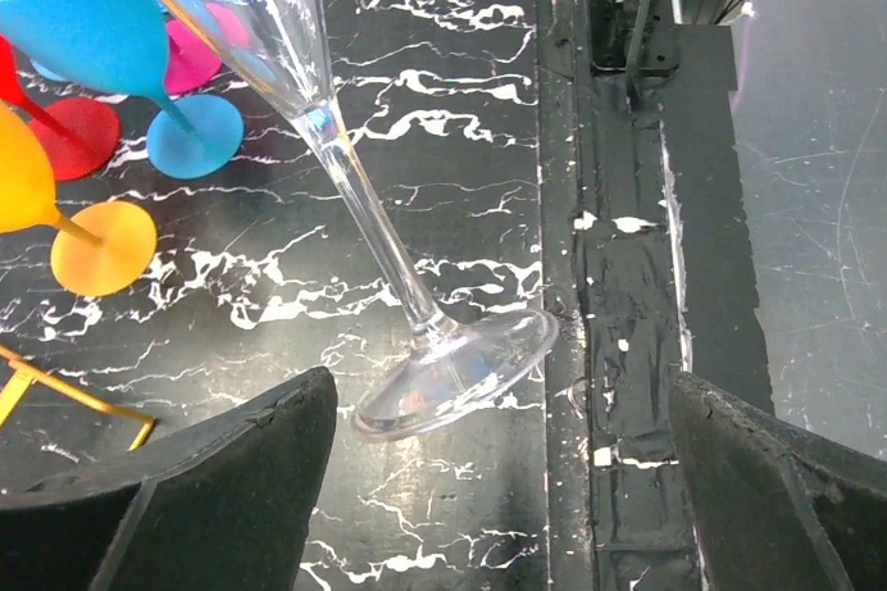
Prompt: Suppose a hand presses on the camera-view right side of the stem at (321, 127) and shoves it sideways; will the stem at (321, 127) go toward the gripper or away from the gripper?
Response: away from the gripper

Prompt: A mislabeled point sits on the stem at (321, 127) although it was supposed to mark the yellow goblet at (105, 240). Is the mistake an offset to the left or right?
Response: right

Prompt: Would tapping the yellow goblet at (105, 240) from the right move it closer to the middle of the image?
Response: no

